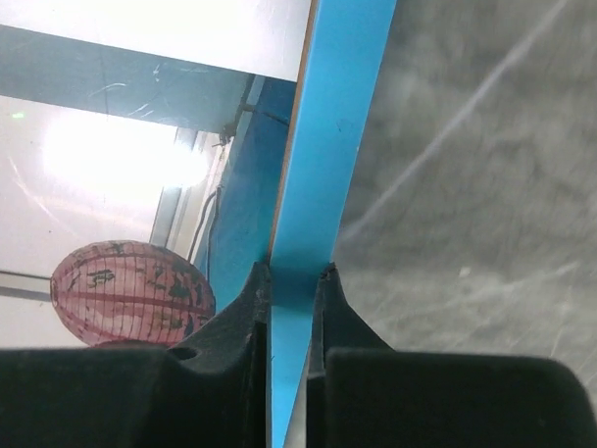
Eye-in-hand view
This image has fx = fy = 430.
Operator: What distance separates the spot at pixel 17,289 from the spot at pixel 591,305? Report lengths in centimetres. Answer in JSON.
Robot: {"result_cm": 23.4}
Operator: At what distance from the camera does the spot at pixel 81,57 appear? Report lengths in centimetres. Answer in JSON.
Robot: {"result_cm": 12.7}
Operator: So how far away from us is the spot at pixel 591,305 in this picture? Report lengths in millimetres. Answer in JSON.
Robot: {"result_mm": 178}
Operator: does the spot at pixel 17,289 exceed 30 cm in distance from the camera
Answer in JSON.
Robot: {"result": false}
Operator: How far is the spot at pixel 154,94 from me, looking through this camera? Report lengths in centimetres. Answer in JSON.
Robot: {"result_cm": 13.2}
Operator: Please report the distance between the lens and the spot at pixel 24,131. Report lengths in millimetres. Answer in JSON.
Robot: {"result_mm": 137}
